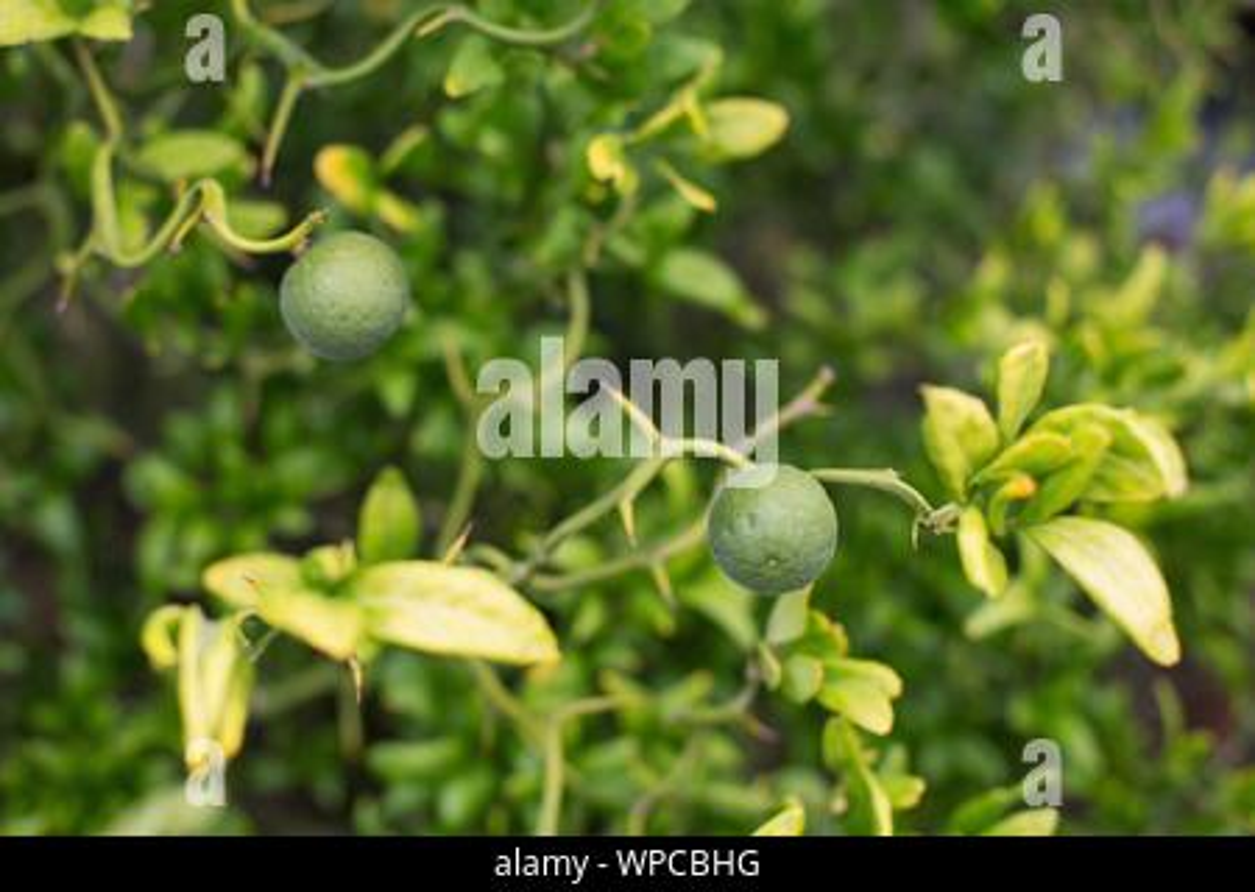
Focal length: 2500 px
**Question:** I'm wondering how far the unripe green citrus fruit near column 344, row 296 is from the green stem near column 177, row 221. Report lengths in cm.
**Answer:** 6.6 cm

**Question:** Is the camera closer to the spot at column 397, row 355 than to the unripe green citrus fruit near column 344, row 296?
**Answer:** no

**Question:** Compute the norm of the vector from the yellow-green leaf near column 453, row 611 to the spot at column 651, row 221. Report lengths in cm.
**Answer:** 25.2 cm

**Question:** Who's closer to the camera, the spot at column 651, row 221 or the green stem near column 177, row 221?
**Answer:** the green stem near column 177, row 221

